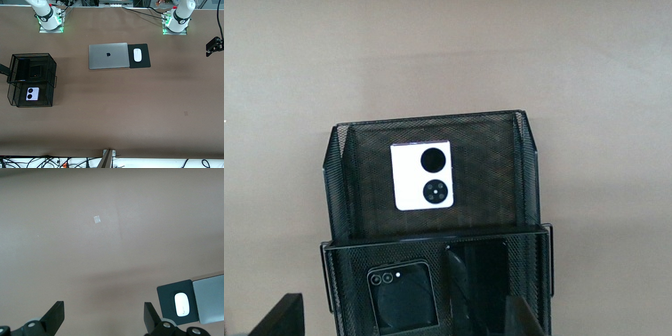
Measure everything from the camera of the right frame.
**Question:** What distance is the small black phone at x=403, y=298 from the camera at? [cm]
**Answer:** Depth: 39.2 cm.

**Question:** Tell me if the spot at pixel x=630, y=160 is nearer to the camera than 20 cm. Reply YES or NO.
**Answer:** NO.

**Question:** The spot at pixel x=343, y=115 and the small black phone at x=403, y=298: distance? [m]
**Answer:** Close to 0.274 m.

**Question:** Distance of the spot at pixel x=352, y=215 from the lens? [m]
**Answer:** Close to 0.493 m.

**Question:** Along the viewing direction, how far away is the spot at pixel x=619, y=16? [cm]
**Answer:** 49.9 cm.

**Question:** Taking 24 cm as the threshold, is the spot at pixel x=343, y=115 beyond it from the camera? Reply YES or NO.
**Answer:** YES.

